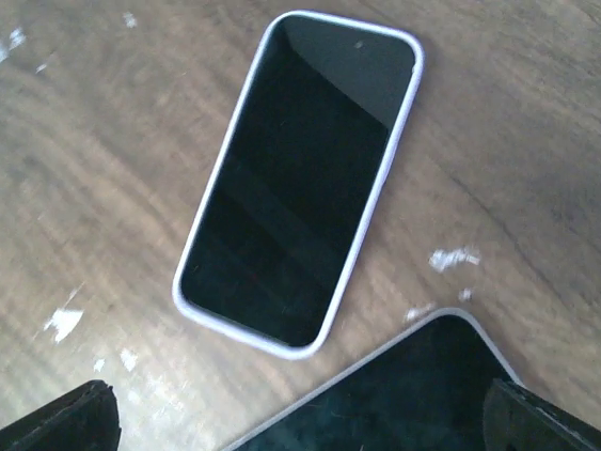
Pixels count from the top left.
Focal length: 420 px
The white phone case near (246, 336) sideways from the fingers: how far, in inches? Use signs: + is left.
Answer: +1.0
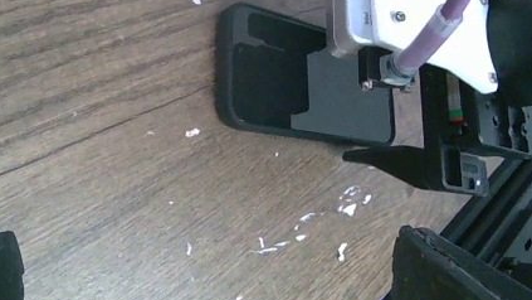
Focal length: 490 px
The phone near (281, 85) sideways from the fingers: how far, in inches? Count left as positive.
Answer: -1.8
